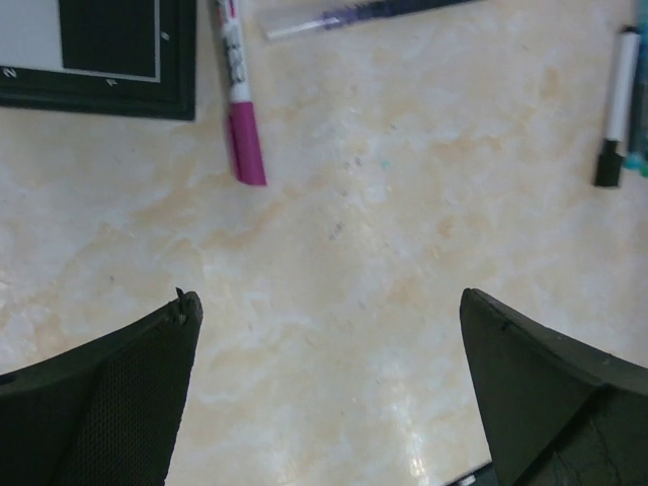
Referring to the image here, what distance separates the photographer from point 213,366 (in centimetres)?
25.0

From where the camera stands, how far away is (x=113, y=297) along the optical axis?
22.3cm

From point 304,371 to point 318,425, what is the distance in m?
0.04

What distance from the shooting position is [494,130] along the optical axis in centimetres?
26.9

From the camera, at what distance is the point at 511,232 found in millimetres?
295

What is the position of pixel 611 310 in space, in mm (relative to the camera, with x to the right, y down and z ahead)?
(235, 55, 350)

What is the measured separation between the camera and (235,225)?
0.23 meters

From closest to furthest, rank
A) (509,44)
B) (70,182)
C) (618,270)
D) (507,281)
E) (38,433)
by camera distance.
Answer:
1. (38,433)
2. (70,182)
3. (509,44)
4. (507,281)
5. (618,270)

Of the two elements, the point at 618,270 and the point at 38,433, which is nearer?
the point at 38,433

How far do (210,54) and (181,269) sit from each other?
0.354 feet

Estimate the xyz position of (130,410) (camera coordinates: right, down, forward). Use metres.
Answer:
(-0.043, 0.037, 0.096)

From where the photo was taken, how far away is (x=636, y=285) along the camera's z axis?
1.153ft

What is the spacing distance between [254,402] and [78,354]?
18.7cm

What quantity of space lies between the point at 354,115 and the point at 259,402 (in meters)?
0.18

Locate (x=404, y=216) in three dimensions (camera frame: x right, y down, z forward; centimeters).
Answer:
(4.9, -1.6, 26.4)

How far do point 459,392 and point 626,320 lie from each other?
166mm

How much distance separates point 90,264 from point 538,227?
0.911 ft

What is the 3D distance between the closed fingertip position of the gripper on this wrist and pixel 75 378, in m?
0.09

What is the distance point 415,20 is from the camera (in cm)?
23.5

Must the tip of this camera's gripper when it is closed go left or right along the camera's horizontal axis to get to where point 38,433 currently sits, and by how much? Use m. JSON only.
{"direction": "left", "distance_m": 0.046}

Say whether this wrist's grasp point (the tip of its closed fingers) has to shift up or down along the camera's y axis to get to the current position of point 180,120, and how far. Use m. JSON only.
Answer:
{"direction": "up", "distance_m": 0.073}

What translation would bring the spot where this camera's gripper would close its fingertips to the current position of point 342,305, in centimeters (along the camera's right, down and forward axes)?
(0.8, 1.9, 11.8)

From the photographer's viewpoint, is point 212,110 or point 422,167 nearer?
point 212,110

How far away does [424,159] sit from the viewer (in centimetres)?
25.9

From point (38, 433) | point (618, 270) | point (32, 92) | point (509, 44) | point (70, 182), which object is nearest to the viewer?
point (38, 433)

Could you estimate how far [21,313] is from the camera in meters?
0.21
